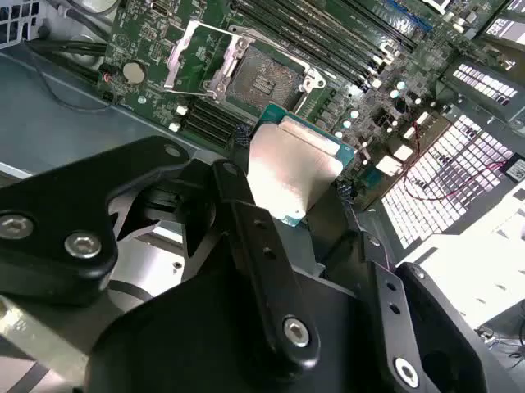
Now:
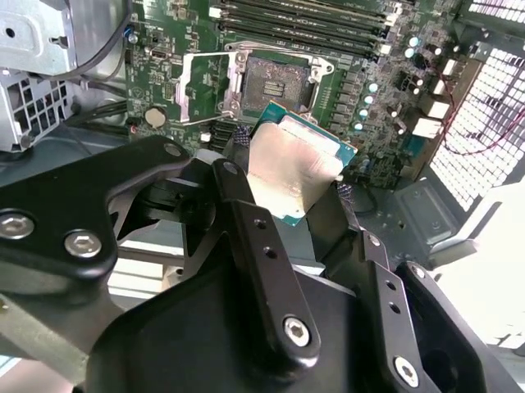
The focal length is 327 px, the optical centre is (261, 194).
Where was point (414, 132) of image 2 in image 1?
[377, 166]
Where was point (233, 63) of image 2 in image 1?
[233, 46]
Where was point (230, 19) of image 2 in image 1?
[244, 2]
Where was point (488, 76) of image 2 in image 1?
[452, 136]
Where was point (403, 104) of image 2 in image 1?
[374, 138]
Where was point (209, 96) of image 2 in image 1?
[197, 70]
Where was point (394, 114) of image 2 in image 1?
[364, 144]
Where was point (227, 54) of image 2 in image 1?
[231, 35]
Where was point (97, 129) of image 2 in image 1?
[61, 64]
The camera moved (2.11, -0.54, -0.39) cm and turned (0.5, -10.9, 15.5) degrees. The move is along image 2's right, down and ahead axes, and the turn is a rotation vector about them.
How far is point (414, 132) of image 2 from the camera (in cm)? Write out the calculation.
Same point in image 1: (377, 166)
Lens distortion: small
Corrected for the turn = (377, 166) rotated by (-0.5, 10.9, -15.5) degrees = (439, 125)
Shift in x = 439 - 414 = 25 px
Pixels from centre = 439 - 261 = 178 px
Depth = (focal length · move right - pixels from centre · move ahead) / shift = (327 · 2.11 - 178 · (-0.39)) / 25 = (689.97 - (-69.42)) / 25 = 759.39 / 25 = 30.4 cm
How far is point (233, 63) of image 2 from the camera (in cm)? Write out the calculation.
Same point in image 1: (233, 46)
Lens distortion: small
Corrected for the turn = (233, 46) rotated by (-0.5, 10.9, -15.5) degrees = (257, 55)
Shift in x = 257 - 233 = 24 px
Pixels from centre = 257 - 261 = -4 px
Depth = (focal length · move right - pixels from centre · move ahead) / shift = (327 · 2.11 - (-4) · (-0.39)) / 24 = (689.97 - 1.56) / 24 = 688.41 / 24 = 28.7 cm
